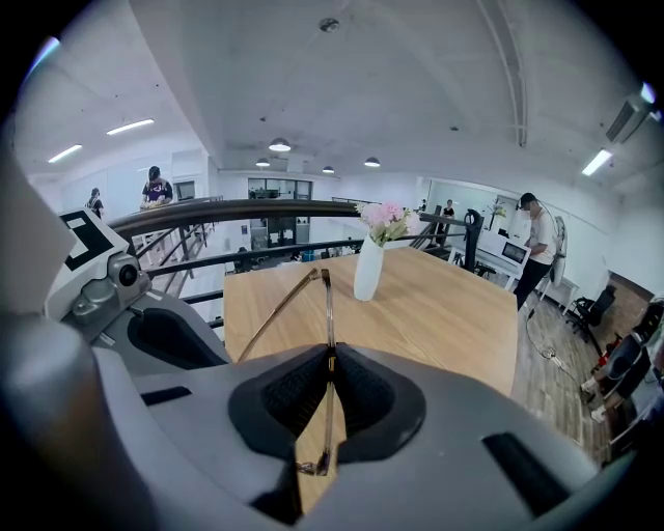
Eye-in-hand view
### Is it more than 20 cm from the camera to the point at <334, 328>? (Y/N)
Y

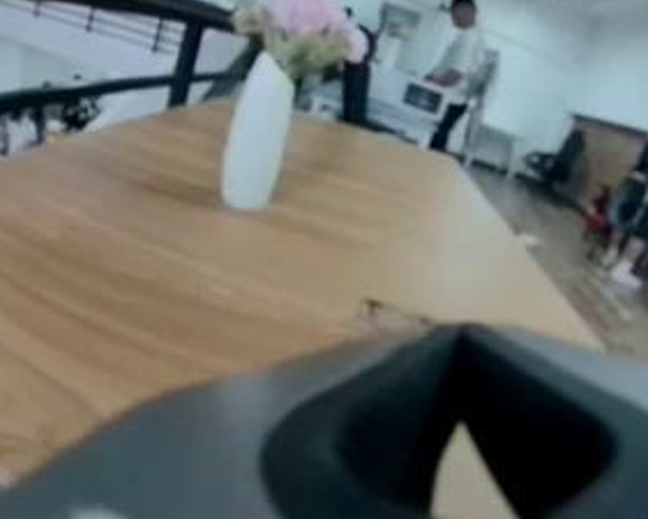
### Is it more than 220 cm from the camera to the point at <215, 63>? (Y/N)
Y

